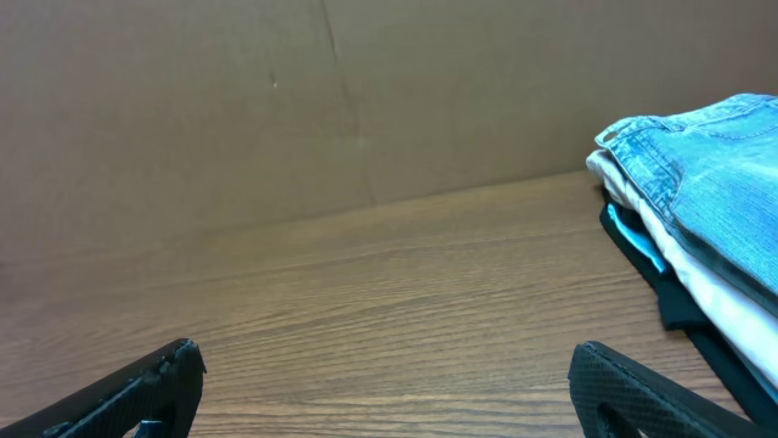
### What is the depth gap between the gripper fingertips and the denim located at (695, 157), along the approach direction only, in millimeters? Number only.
275

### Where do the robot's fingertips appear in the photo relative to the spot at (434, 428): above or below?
above

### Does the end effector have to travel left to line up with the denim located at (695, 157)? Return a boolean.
false

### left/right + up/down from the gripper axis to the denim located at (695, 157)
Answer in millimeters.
right by 280, down by 26

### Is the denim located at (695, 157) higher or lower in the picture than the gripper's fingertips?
higher

